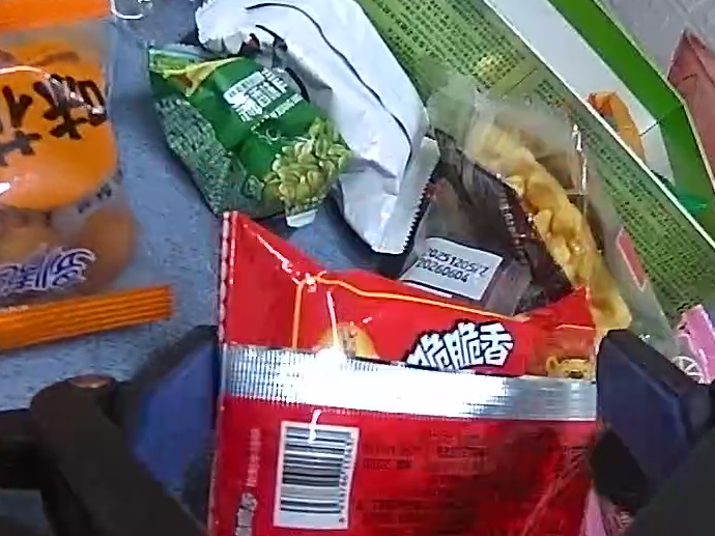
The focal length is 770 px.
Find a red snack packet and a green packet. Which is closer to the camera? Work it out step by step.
Red snack packet: pixel (398, 416), depth ~ 12.6 cm
Green packet: pixel (253, 136), depth ~ 19.5 cm
Depths: 12.6 < 19.5
Closer: red snack packet
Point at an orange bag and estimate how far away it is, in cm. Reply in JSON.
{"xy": [4, 167], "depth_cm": 11.3}
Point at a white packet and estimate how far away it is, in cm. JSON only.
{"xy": [325, 53], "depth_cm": 22.6}
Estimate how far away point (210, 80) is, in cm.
19.1
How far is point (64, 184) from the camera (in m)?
0.12
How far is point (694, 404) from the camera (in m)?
0.10
